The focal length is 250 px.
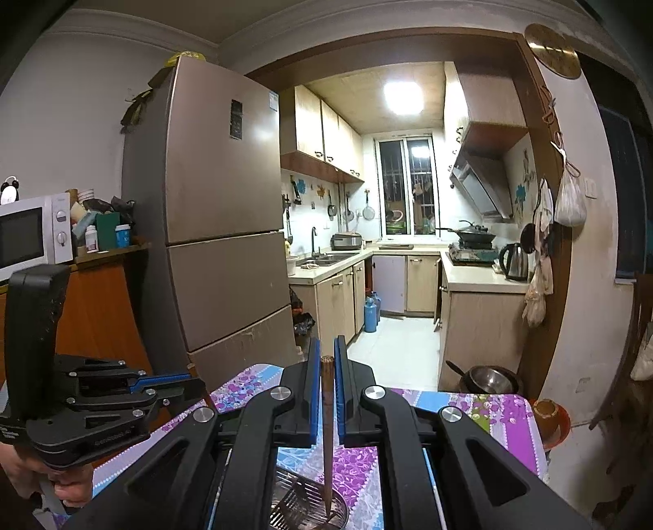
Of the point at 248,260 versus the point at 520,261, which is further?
the point at 520,261

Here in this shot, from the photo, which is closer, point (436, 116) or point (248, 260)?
point (248, 260)

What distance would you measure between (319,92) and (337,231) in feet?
5.85

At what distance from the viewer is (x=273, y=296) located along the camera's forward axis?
3.489 feet

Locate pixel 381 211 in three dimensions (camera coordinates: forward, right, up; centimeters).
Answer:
(318.8, 74.6, 87.0)

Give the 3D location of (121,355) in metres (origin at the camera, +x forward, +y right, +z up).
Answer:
(0.666, -0.749, -0.286)

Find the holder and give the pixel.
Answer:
(302, 509)

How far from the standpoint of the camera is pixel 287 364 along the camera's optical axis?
1.16 meters

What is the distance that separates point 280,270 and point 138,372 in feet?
3.15

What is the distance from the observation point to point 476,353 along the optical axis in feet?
4.03

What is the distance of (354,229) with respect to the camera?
3283mm

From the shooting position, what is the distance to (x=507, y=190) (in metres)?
1.44

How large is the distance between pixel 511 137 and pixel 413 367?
5.932 feet

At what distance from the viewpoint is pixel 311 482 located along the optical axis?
0.21 meters

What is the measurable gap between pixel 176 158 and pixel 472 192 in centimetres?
231.4

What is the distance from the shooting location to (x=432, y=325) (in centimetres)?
257.8

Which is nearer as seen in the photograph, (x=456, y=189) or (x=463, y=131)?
(x=463, y=131)

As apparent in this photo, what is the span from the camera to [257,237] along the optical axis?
96.2 centimetres
